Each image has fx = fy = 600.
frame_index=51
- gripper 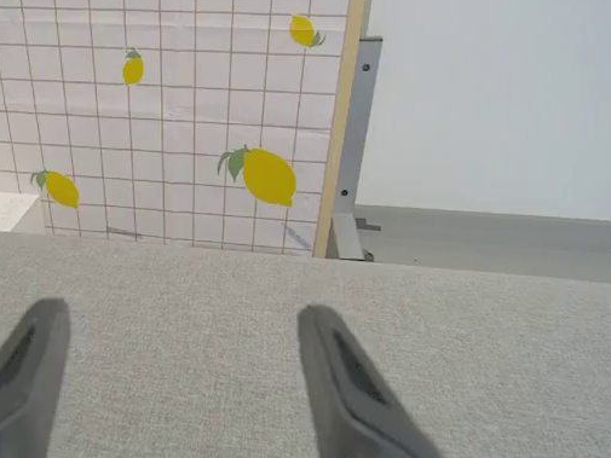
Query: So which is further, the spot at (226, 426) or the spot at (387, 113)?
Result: The spot at (387, 113).
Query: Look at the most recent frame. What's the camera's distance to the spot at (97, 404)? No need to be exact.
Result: About 273 mm.
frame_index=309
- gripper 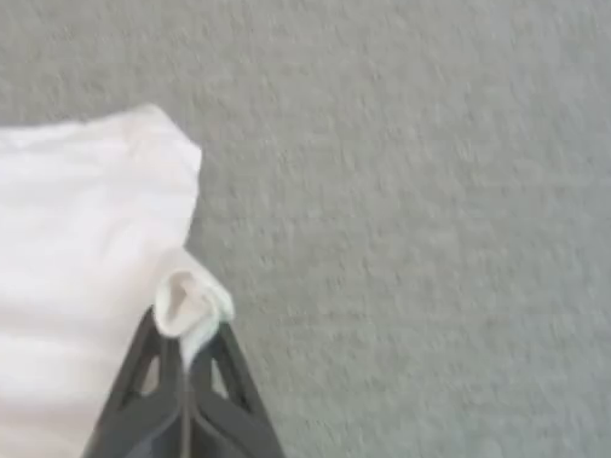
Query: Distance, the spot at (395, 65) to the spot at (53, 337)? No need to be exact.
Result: About 119 mm.
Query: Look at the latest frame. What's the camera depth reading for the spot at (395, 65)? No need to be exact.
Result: About 179 mm.
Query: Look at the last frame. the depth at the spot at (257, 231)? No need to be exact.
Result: About 153 mm.
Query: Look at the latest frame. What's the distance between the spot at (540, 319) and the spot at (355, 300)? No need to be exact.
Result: About 43 mm.
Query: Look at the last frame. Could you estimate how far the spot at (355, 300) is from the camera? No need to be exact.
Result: About 150 mm.
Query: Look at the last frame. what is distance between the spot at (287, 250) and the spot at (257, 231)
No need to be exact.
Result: About 9 mm.
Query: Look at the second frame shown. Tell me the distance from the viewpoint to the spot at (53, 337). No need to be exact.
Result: About 133 mm.
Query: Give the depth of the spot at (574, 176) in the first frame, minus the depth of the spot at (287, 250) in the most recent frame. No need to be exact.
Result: 1007 mm.
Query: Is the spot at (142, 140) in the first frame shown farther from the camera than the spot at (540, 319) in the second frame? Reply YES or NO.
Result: YES.
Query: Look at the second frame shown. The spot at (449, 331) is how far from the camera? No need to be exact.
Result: About 152 mm.
